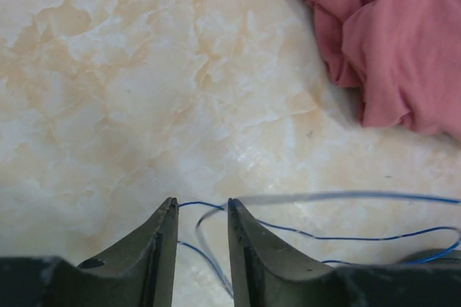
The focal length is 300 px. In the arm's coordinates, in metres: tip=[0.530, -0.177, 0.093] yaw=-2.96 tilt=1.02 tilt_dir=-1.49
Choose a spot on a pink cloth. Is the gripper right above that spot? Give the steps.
Pink cloth: at (407, 48)
Spot straight below the gripper: (187, 208)
Error right in the image ≈ 0.153 m
Error up in the image ≈ 0.112 m
Image right, in the arm's axes = (cos(yaw), sin(yaw)) = (cos(-2.96), sin(-2.96)) = (-0.984, -0.181)
Image up, in the arm's axes = (-sin(yaw), cos(yaw)) = (0.181, -0.984)
Move = error right × image right + error up × image up = 0.153 × (-0.984, -0.181) + 0.112 × (0.181, -0.984) = (-0.130, -0.138) m
Goal = tip + move = (0.530, -0.177) + (-0.130, -0.138) = (0.400, -0.315) m
Distance to move = √((-0.130)² + (-0.138)²) = 0.190 m
Lined up (within 0.02 m)? 0.190 ≥ 0.02, so no
